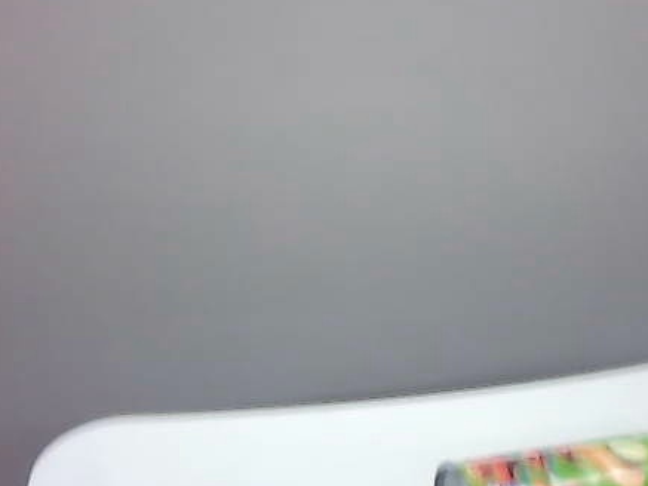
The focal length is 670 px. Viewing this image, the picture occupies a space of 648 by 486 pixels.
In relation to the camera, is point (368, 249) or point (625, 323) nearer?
point (368, 249)

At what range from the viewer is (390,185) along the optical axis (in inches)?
31.46

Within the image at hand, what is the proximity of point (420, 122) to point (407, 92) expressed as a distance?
38 mm

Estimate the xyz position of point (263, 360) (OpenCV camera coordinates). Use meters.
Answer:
(-0.078, 0.153, 0.872)

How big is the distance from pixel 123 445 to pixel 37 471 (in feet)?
0.175

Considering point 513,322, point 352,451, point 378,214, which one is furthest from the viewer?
point 513,322

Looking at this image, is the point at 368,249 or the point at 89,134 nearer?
the point at 89,134

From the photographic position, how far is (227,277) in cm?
81.6

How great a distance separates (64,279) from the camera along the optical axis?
78.4 cm

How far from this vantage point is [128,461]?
0.452 meters

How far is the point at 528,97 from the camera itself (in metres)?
0.776

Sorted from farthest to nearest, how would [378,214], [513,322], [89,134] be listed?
1. [513,322]
2. [378,214]
3. [89,134]

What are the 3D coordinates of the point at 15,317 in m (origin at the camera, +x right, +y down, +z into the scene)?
(-0.346, 0.086, 0.793)

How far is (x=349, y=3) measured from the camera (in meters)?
0.705

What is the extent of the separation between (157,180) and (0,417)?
359 millimetres

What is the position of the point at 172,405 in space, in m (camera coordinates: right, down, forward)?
(-0.194, 0.209, 0.877)

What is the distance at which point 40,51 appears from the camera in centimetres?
68.2

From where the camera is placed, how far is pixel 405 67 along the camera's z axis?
2.430 feet

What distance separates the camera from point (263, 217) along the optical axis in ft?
2.596

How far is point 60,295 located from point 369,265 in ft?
1.179

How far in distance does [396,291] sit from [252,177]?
0.783 feet

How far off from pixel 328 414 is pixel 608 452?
0.208 metres

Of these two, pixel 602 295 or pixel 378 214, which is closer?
pixel 378 214
